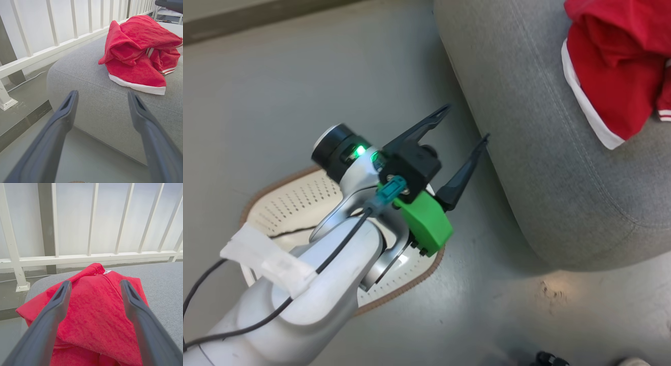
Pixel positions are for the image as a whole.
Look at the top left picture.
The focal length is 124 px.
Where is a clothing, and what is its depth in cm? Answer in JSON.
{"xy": [139, 53], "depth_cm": 31.0}
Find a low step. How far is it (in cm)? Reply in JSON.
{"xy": [0, 127], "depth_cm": 52.2}
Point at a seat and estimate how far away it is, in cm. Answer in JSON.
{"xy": [114, 107], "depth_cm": 34.2}
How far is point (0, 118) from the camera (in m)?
0.562
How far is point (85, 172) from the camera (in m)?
0.462
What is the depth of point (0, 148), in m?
0.502
